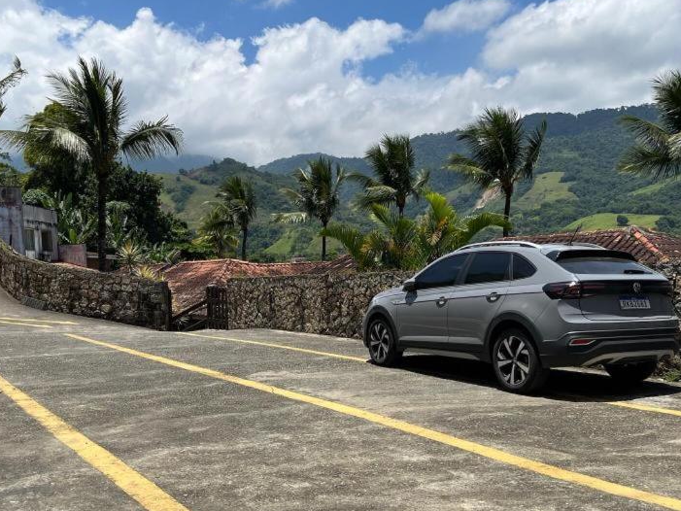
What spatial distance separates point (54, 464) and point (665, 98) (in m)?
32.7

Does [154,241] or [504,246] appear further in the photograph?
[154,241]

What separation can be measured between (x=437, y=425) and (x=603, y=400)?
224cm

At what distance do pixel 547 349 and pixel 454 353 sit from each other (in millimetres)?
1579

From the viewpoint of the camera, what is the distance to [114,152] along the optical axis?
29.2m

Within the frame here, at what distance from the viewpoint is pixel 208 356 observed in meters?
11.0

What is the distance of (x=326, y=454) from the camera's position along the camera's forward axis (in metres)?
5.14

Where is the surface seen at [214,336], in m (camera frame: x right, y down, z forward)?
(-2.58, 1.67, 15.08)

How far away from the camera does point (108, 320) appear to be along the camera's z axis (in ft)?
63.9

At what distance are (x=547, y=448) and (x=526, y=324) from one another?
233 centimetres

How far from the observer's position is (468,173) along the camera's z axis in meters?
37.6

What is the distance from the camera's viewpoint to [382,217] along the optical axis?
19596 millimetres

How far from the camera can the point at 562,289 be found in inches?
284

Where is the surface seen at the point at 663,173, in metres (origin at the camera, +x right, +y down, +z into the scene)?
(15.54, -3.94, 34.94)

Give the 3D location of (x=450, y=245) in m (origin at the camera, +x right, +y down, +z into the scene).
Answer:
(2.82, -0.26, 18.73)

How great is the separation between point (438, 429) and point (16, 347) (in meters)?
8.60

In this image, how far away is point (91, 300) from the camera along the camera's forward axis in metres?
19.8

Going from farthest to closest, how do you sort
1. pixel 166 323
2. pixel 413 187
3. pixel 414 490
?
pixel 413 187
pixel 166 323
pixel 414 490

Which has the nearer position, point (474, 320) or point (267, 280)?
point (474, 320)

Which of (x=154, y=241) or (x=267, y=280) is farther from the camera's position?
(x=154, y=241)

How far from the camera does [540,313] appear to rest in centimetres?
734

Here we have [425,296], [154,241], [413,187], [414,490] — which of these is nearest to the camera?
[414,490]

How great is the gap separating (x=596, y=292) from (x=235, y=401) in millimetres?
3752
